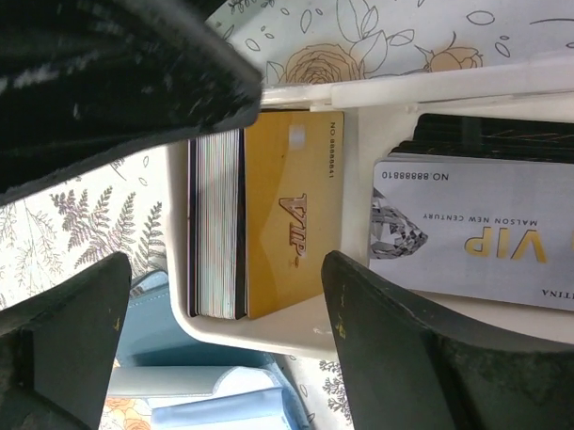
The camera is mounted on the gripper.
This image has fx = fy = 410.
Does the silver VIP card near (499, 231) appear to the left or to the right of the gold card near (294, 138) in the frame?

right

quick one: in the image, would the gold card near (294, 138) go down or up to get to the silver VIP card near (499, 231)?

down

